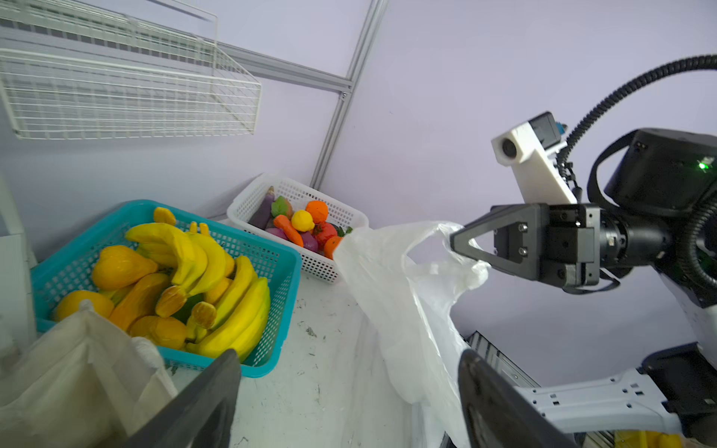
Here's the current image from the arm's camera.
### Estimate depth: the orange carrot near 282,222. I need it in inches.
26.8

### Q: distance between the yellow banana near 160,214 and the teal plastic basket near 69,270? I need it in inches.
5.6

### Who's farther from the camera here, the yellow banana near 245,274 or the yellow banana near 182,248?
yellow banana near 245,274

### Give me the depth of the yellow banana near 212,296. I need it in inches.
17.8

